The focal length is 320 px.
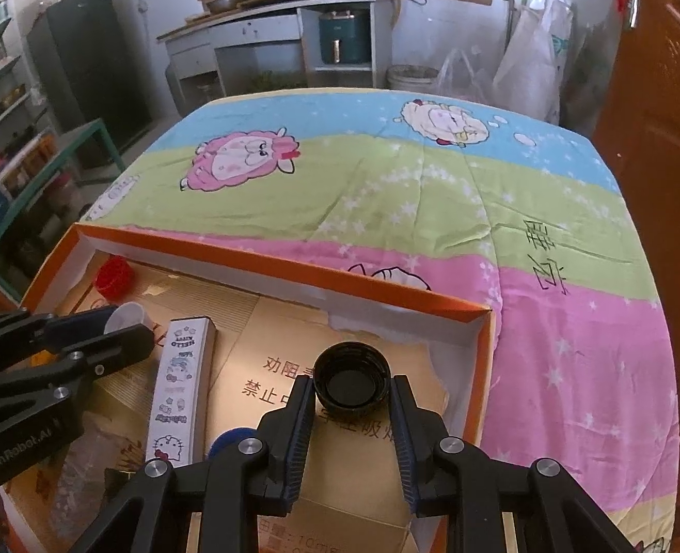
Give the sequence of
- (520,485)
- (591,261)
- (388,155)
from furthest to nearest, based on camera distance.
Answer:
(388,155)
(591,261)
(520,485)

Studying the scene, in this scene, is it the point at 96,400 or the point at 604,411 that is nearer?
the point at 604,411

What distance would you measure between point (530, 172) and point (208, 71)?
178.9 cm

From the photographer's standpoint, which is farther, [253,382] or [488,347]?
[253,382]

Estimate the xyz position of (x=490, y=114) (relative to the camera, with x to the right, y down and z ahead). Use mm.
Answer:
(166, -187, 299)

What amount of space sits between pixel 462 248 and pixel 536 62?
3.613ft

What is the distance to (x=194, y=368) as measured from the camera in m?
0.13

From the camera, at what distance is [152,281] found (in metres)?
0.18

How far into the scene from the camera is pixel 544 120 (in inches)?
34.80

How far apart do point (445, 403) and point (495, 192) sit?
16.4cm

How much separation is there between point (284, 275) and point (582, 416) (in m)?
0.16

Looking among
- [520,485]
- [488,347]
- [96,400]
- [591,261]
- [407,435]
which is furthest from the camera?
[591,261]

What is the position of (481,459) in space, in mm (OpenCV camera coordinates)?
(35, 44, 64)

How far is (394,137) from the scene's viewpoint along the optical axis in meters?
0.26

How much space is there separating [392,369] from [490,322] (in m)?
0.05

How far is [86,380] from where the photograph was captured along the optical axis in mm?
98

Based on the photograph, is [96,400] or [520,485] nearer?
[520,485]

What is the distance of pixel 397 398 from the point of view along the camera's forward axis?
3.93 inches

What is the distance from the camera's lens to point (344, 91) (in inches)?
13.89

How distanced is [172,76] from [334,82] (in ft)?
3.78

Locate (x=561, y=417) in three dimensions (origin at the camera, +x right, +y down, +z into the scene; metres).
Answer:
(0.104, 0.064, 0.113)

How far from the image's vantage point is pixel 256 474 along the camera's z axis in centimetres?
6.6

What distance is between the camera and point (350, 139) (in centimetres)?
26.5
